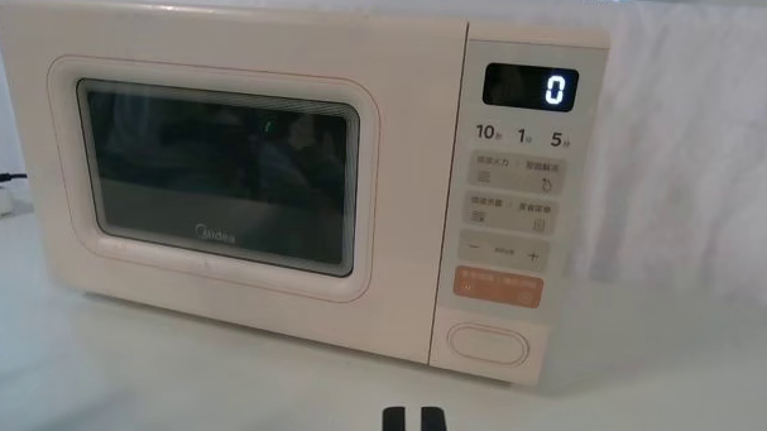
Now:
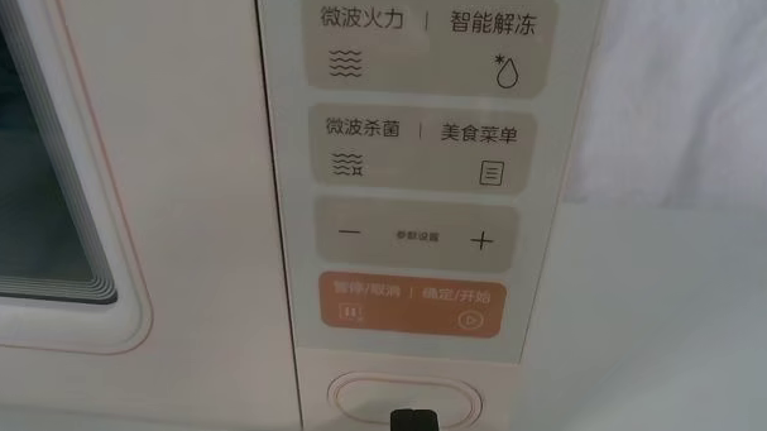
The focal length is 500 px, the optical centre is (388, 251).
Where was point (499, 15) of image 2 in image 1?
[545, 164]
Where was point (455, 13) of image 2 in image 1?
[528, 162]
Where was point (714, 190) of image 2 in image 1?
[726, 289]
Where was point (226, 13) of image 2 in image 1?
[441, 154]
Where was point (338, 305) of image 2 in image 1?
[462, 283]
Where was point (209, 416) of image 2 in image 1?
[378, 347]
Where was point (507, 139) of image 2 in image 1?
[546, 211]
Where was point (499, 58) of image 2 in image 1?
[544, 179]
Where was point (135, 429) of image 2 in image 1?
[332, 354]
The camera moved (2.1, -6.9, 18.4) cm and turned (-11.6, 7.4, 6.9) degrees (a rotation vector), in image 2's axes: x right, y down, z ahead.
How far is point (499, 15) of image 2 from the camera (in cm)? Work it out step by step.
Same point in image 1: (545, 164)
Lens distortion: small
With the camera's turn undone = (545, 164) rotated by (11.6, -7.4, -6.9) degrees = (466, 44)
Shift in x = 466 - 499 = -33 px
Pixels from centre = 466 - 388 = 78 px
Depth = (focal length · move right - pixels from centre · move ahead) / shift = (500 · 2.1 - 78 · 18.4) / (-33) = (1050 - 1435.2) / (-33) = -385.2 / (-33) = 11.7 cm
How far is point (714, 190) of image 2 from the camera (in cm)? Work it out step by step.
Same point in image 1: (726, 289)
Lens distortion: small
With the camera's turn undone = (726, 289) rotated by (11.6, -7.4, -6.9) degrees = (639, 154)
Shift in x = 639 - 714 = -75 px
Pixels from centre = 639 - 388 = 251 px
Depth = (focal length · move right - pixels from centre · move ahead) / shift = (500 · 2.1 - 251 · 18.4) / (-75) = (1050 - 4618.4) / (-75) = -3568.4 / (-75) = 47.6 cm
